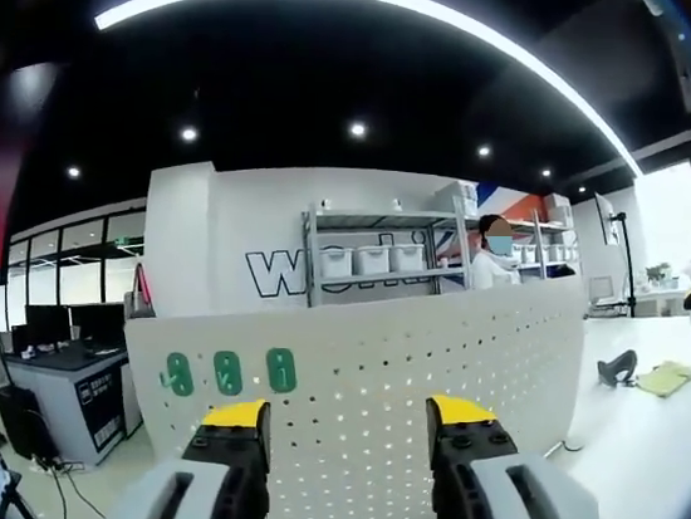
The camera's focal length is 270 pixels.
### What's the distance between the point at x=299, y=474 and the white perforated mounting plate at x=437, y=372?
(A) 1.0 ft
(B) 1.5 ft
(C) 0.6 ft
(C) 0.6 ft

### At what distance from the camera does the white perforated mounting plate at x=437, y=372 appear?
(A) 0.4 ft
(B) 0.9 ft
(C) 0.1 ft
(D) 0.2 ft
(B) 0.9 ft

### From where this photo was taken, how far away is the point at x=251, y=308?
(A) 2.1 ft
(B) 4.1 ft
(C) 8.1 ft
(C) 8.1 ft

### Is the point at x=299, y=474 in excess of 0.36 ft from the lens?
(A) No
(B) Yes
(B) Yes

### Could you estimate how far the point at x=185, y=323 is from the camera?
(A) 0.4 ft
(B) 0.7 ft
(B) 0.7 ft

